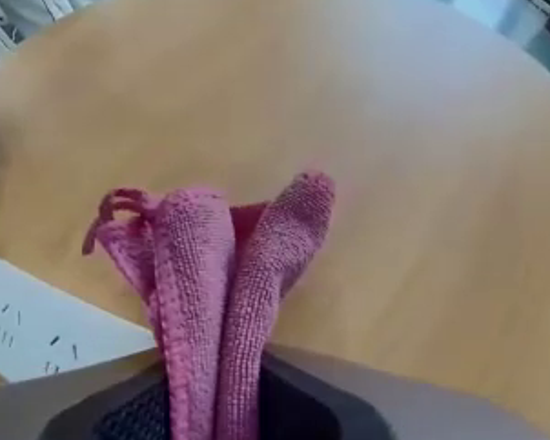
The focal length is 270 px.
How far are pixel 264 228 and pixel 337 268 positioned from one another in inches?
3.81

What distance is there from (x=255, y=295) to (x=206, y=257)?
21 millimetres

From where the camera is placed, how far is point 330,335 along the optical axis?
0.548 ft

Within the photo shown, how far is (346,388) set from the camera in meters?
0.07

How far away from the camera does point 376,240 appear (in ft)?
0.63

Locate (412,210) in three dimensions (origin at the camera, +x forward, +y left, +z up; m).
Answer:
(0.202, -0.103, 0.007)

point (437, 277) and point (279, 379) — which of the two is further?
point (437, 277)

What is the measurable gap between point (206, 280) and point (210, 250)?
0.01m

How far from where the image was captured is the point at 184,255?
87mm

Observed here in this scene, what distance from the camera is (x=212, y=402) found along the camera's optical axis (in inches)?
3.15

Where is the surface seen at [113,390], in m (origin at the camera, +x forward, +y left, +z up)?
(0.062, 0.042, -0.048)

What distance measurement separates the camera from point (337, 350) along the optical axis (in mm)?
164

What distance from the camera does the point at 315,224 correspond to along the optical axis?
0.351ft

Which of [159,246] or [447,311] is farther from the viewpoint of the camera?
[447,311]

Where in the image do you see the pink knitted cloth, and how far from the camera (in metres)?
[219,277], 0.089 metres

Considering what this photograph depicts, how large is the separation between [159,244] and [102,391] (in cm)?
4.9

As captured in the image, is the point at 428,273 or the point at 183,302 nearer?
the point at 183,302

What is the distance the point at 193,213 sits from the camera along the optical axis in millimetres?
92
